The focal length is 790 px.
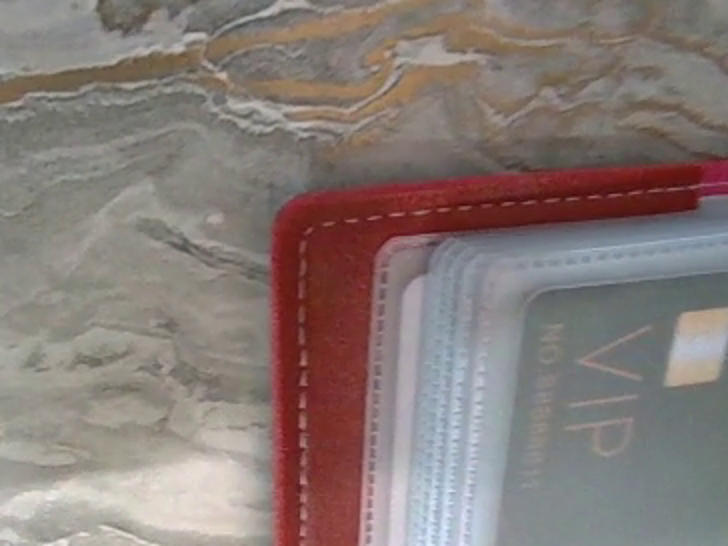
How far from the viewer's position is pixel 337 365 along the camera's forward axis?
10.2 centimetres

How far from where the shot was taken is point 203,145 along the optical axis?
0.09 m

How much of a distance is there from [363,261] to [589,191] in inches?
1.19

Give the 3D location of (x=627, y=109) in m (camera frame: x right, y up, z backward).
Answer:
(0.034, 0.021, -0.107)

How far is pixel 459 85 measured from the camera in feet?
0.32

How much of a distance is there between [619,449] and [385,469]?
0.104 feet

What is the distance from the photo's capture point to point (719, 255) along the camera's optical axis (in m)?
0.10

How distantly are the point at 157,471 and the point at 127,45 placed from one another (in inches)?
2.20

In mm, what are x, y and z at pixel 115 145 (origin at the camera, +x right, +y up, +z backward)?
(-28, 15, -88)

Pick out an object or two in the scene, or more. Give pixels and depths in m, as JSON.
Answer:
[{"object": "grey credit card", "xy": [673, 473], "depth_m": 0.113}]

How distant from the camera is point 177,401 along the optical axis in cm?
10.2

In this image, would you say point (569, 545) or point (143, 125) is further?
point (569, 545)

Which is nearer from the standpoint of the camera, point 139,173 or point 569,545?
point 139,173

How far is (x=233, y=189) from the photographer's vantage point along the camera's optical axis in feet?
0.31

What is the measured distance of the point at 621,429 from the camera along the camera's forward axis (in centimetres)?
10.8

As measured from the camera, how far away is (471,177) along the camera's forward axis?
103 millimetres
